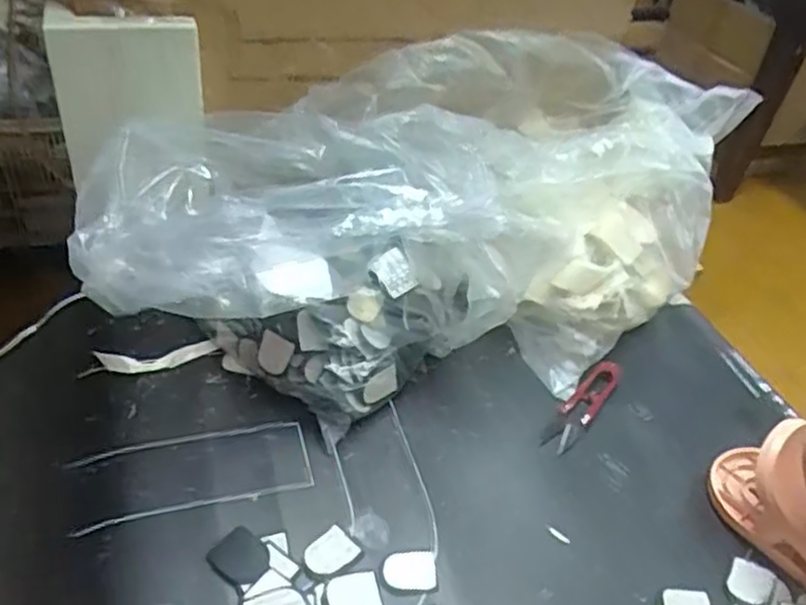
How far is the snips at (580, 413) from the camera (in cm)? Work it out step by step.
Edges: (619, 365), (557, 453)
True span ~ 7.9 cm
Span in pixels = sqrt((619 - 557)**2 + (453 - 365)**2) = 108 px
Focal length ~ 730 px
Depth = focal length * true span / span in pixels = 730 * 7.9 / 108 = 53.4 cm
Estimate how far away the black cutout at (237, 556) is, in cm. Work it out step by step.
Edges: (221, 539), (260, 577)
True span ~ 3.2 cm
Span in pixels = sqrt((260 - 221)**2 + (577 - 539)**2) = 54 px
Depth = focal length * true span / span in pixels = 730 * 3.2 / 54 = 43.3 cm
